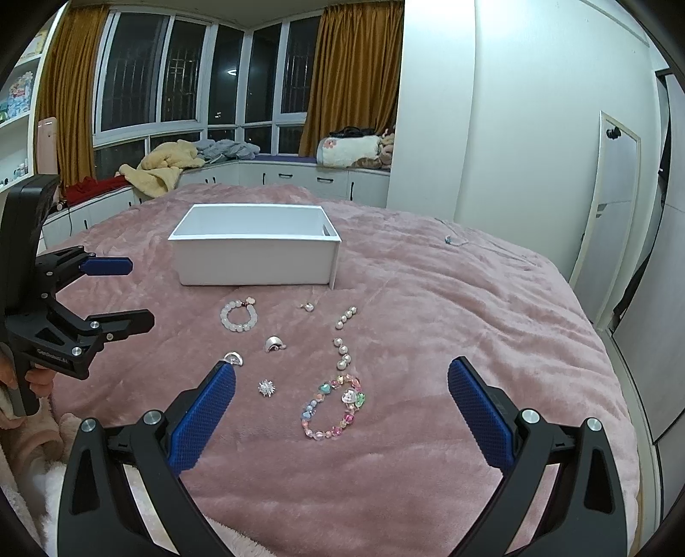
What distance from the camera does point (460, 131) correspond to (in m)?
1.07

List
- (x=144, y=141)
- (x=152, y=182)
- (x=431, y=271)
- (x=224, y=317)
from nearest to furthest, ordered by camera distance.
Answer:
(x=224, y=317)
(x=431, y=271)
(x=152, y=182)
(x=144, y=141)

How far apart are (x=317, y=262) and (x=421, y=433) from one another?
1.052ft

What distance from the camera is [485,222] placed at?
1.26m

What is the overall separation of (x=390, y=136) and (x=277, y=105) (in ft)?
4.76

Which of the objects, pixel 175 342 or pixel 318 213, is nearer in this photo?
pixel 175 342

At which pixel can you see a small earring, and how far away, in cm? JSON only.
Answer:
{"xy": [307, 305], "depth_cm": 41.5}

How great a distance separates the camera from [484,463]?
0.19m

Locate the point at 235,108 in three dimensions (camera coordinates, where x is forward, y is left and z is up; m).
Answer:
(2.379, 1.244, 2.060)

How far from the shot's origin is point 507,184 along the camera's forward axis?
111.5 cm

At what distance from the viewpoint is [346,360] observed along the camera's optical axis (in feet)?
1.06

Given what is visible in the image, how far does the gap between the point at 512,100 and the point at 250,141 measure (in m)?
2.68

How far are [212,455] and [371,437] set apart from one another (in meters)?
0.17

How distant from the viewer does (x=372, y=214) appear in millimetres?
850

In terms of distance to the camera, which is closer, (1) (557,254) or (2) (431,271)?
(2) (431,271)

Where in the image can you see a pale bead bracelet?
(240, 316)

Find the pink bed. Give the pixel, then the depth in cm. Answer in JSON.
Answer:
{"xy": [471, 309], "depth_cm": 42.5}

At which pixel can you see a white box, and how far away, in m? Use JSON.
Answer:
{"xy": [257, 257], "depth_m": 0.418}

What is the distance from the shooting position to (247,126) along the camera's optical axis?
8.193 feet

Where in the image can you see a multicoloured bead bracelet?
[333, 407]

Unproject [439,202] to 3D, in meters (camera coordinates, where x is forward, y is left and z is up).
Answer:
(1.290, -0.521, 0.439)

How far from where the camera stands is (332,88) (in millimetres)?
1834
